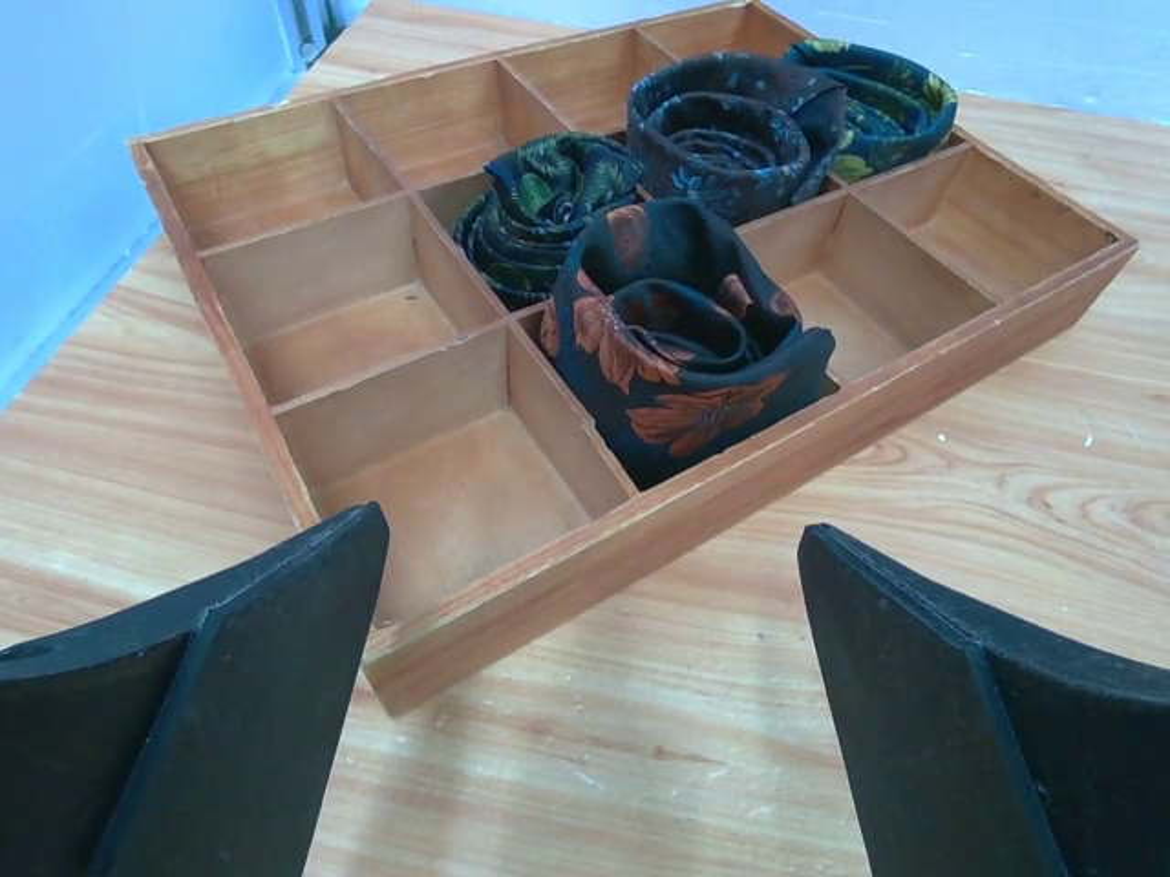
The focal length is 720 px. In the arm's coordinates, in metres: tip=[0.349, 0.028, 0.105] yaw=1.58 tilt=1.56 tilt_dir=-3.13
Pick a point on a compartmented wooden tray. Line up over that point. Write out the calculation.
Compartmented wooden tray: pixel (395, 388)
Going straight down, the gripper lands at: (575, 695)
Offset right in the image ≈ -0.065 m
Offset up in the image ≈ 0.084 m
Image right, in the arm's axes = (cos(yaw), sin(yaw)) = (cos(1.58), sin(1.58)) = (-0.009, 1.000)
Image up, in the arm's axes = (-sin(yaw), cos(yaw)) = (-1.000, -0.009)
Move = offset right * image right + offset up * image up = -0.065 * (-0.009, 1.000) + 0.084 * (-1.000, -0.009) = (-0.083, -0.066) m
New position = tip + move = (0.349, 0.028) + (-0.083, -0.066) = (0.266, -0.038) m
Distance to move = sqrt((-0.083)^2 + (-0.066)^2) = 0.106 m
Lined up before moving (within 0.02 m)? 0.106 >= 0.02, so no
